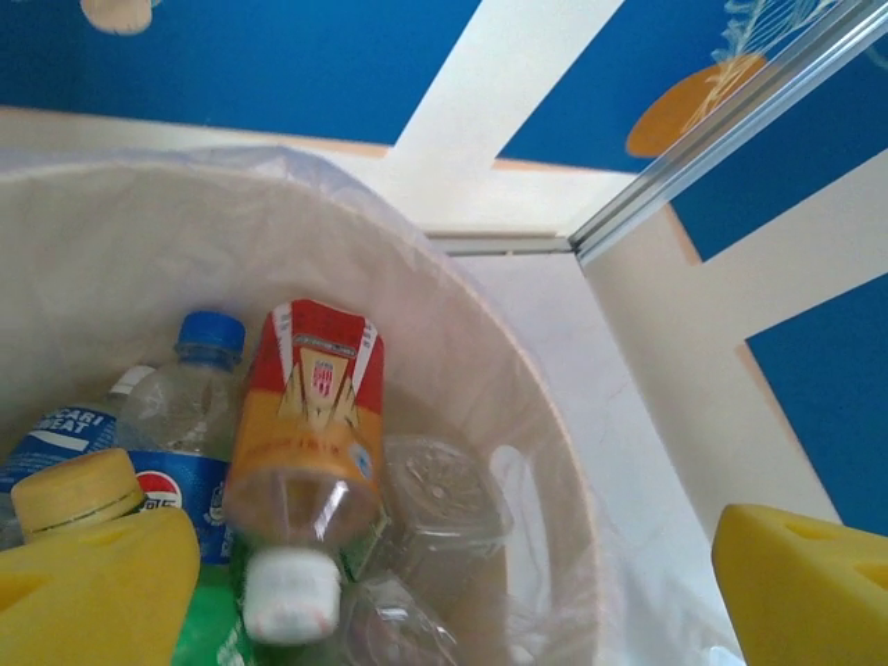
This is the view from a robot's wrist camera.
Is the red-labelled bottle @ (305,416) located at the right of the gripper, in this picture? Return a boolean.
=> False
Is the target, the blue-capped bottle @ (188,389), left or right of where the fingers are?
=> left
Measure the gap from the fingertips to the yellow cap @ (77,493). I need it in cm. No need to be exact.
=> 13
